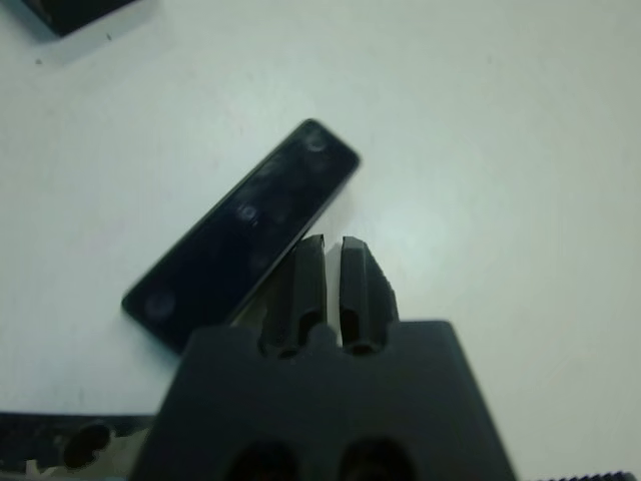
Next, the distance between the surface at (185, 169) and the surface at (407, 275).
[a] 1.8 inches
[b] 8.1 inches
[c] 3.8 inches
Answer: c
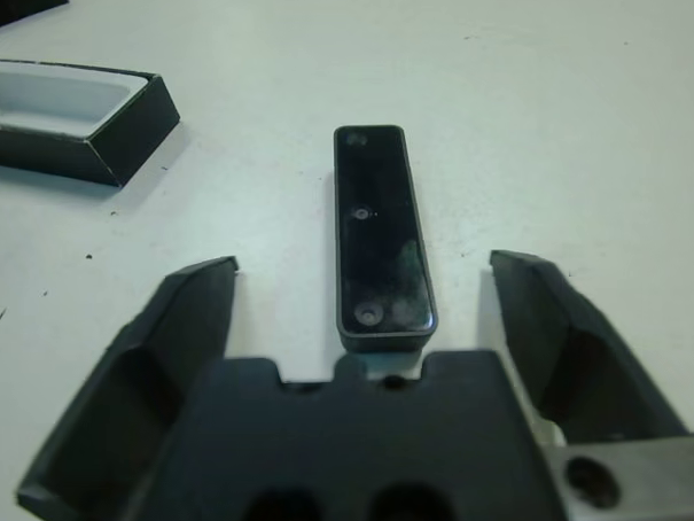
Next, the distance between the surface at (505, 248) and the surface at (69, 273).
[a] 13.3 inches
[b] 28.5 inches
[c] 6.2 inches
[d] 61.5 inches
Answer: c
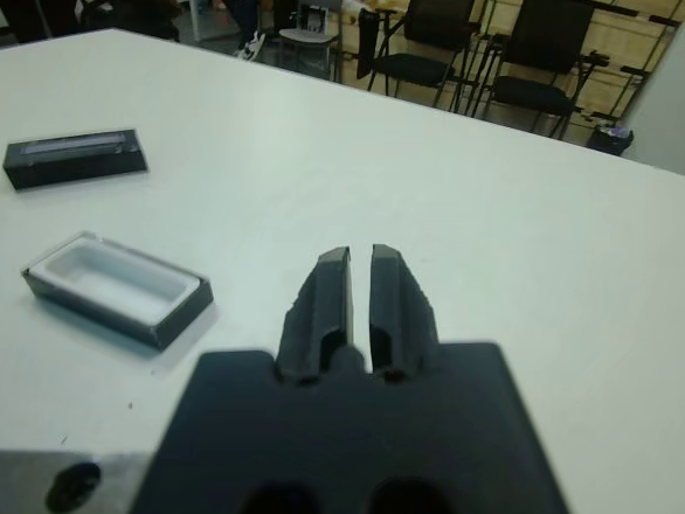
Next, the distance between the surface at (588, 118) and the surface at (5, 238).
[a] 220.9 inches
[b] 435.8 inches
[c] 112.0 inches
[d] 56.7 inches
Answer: c
